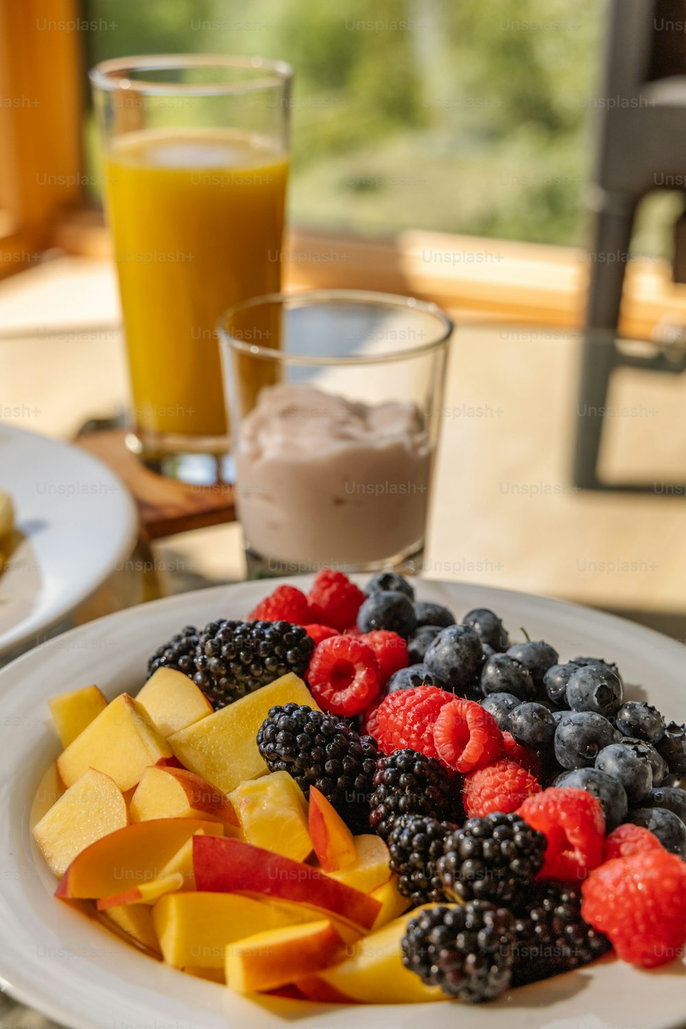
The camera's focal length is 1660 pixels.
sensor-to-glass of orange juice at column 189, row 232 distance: 60 cm
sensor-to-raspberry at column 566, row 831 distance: 38 cm
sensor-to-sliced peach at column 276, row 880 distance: 38 cm
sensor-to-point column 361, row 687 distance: 43 cm
